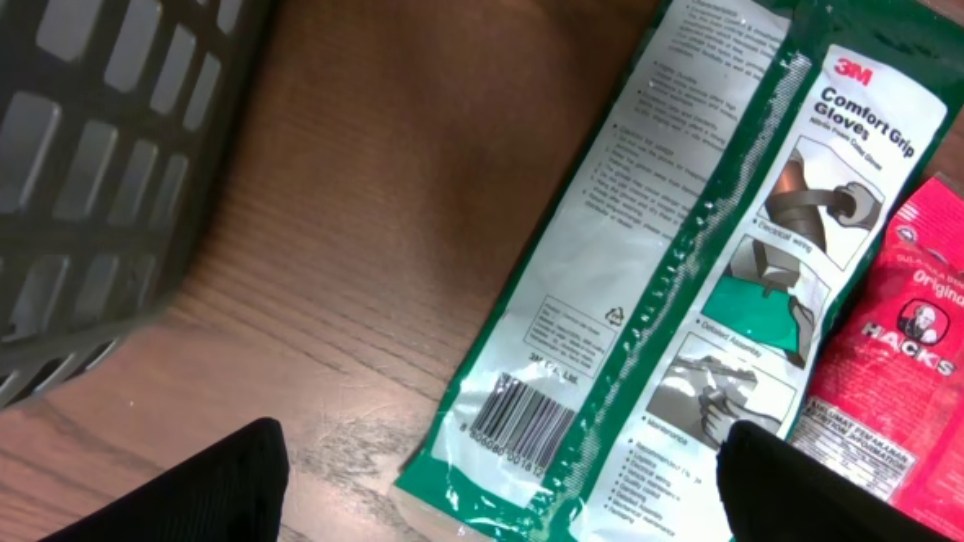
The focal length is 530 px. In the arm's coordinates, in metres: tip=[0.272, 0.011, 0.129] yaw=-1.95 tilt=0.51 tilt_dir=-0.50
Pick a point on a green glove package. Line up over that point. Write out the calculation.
Green glove package: at (798, 80)
Spot straight below the gripper: (472, 360)
Gap right in the image ≈ 0.135 m
Gap up in the image ≈ 0.120 m
Image right, in the arm's axes = (cos(yaw), sin(yaw)) = (cos(-1.95), sin(-1.95)) = (-0.370, -0.929)
Image up, in the arm's axes = (-sin(yaw), cos(yaw)) = (0.929, -0.370)
Move = gap right * image right + gap up * image up = 0.135 * (-0.370, -0.929) + 0.120 * (0.929, -0.370) = (0.062, -0.170) m
Target = tip + move = (0.272, 0.011) + (0.062, -0.170) = (0.334, -0.159) m
Length of the move = sqrt(0.062^2 + (-0.170)^2) = 0.181 m
Lined up before the move (within 0.02 m)? 0.181 >= 0.02, so no
